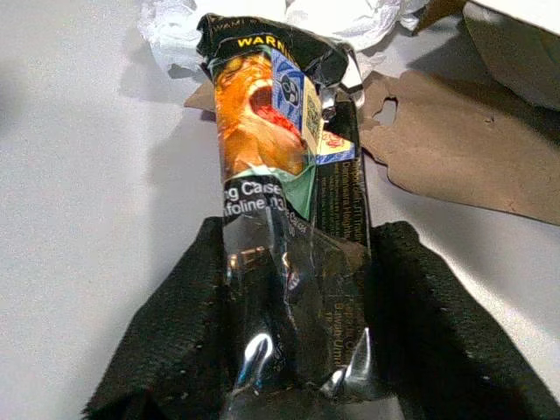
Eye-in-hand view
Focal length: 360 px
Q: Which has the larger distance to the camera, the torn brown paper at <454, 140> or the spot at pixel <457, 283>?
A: the torn brown paper at <454, 140>
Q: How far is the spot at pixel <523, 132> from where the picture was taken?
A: 13.8 centimeters
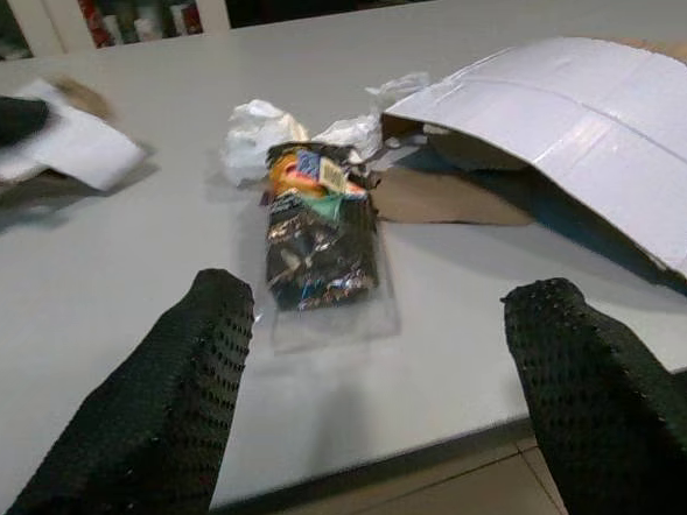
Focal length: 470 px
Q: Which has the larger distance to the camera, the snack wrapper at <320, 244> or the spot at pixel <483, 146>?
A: the spot at pixel <483, 146>
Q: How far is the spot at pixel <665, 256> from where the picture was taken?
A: 18.3 centimeters
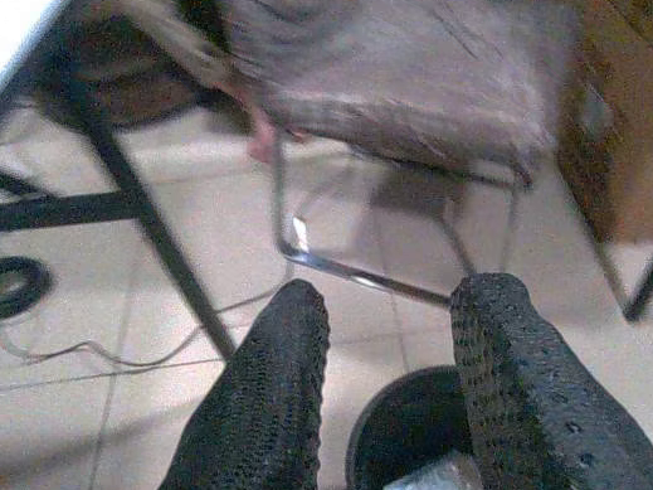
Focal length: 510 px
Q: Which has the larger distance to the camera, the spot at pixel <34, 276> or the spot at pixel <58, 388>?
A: the spot at pixel <34, 276>
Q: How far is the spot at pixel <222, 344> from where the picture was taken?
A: 77.9 centimeters
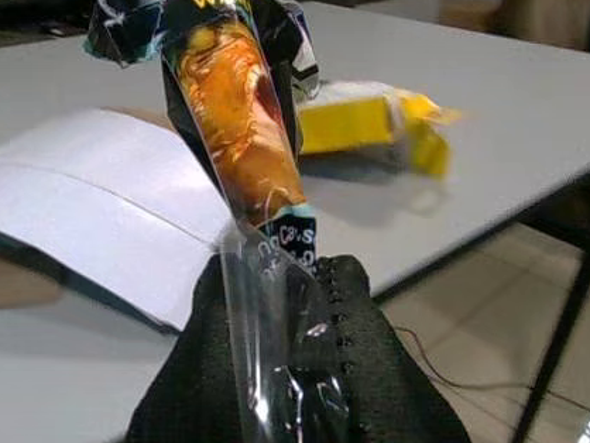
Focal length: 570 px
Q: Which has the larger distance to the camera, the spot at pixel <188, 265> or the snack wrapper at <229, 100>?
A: the spot at pixel <188, 265>
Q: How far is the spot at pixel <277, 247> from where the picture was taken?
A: 8.1 centimeters
